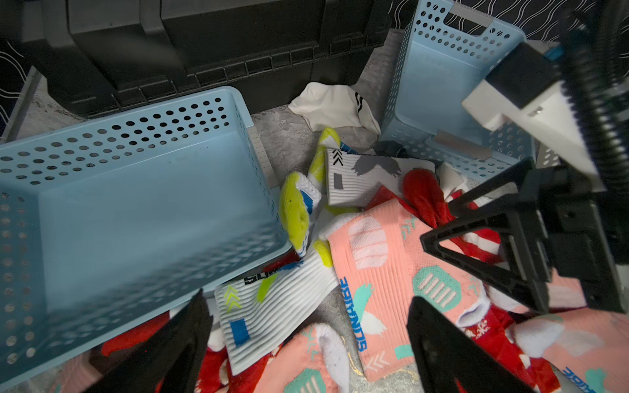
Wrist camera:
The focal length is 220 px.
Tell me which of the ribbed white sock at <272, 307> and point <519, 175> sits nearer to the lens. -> That would be point <519, 175>.
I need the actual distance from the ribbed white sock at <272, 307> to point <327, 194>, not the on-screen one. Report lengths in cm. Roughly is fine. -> About 14 centimeters apart.
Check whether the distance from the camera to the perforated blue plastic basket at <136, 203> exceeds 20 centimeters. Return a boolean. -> True
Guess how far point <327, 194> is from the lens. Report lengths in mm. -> I'd say 295 millimeters.
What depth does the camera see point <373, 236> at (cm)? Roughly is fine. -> Its depth is about 25 centimeters.
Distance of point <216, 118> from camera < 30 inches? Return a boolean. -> True
